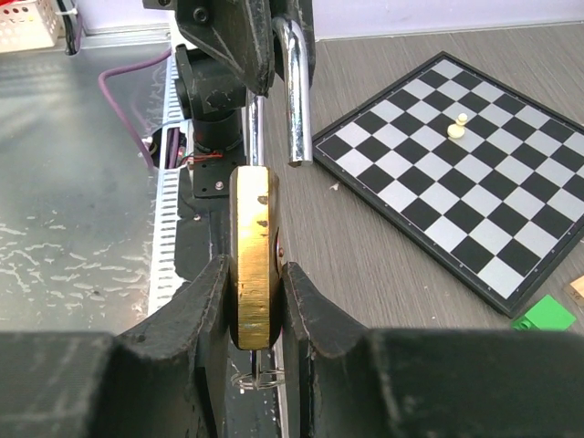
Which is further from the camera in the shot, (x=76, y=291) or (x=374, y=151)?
(x=374, y=151)

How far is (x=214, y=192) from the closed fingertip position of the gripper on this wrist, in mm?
362

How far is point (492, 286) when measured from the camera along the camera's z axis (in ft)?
1.403

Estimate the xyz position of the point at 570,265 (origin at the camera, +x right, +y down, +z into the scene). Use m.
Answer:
(0.314, 0.053, 0.465)

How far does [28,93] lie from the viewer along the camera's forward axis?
598 millimetres

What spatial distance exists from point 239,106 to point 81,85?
1.087 ft

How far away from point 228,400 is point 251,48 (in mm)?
334

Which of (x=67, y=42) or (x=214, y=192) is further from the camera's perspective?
(x=67, y=42)

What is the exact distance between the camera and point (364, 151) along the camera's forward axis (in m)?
0.526

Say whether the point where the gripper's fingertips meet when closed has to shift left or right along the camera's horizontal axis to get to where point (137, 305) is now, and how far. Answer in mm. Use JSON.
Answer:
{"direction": "left", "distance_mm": 155}

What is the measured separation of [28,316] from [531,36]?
86.9 centimetres

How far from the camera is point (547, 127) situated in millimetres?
561

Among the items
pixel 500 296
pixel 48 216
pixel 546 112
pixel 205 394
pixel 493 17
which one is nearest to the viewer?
pixel 205 394

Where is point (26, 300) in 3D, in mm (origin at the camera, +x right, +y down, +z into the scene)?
(-295, 91, 414)

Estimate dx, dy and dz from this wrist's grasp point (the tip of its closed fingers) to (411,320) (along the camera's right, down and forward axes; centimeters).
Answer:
(13.9, 9.0, 27.5)

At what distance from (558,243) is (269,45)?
1.491ft

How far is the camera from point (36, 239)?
456 millimetres

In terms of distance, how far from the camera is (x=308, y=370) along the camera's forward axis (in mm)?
73

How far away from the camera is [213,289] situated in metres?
0.106

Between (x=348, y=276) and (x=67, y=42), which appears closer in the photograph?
(x=348, y=276)

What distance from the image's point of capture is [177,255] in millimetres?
452

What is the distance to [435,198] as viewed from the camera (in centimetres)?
48.7

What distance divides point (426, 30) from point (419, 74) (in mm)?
189

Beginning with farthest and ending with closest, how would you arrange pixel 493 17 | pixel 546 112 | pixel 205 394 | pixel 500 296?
pixel 493 17, pixel 546 112, pixel 500 296, pixel 205 394

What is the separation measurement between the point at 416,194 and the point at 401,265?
0.299 feet

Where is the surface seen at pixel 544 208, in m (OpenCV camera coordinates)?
(0.298, -0.012, 0.485)

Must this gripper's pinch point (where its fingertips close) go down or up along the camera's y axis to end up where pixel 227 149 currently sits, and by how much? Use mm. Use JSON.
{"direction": "up", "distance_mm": 111}
